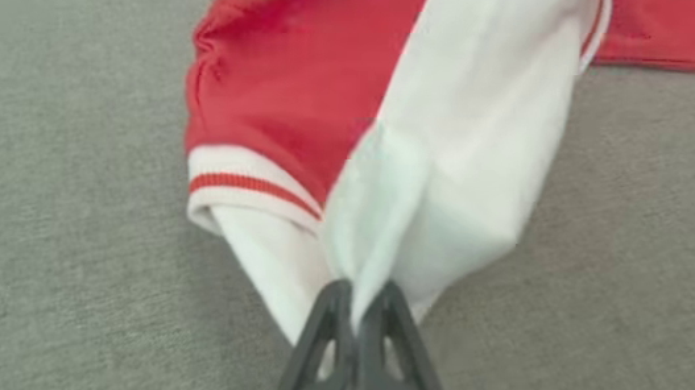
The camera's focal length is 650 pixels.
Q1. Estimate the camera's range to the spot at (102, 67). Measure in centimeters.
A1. 27.8cm

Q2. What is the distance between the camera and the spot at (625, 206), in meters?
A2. 0.243m

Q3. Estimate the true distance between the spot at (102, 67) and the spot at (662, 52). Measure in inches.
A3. 10.1in

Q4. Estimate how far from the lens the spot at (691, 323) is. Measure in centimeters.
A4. 20.2cm

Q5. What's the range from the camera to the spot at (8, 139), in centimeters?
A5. 23.6cm

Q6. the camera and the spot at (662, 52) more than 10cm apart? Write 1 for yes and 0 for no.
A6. 1

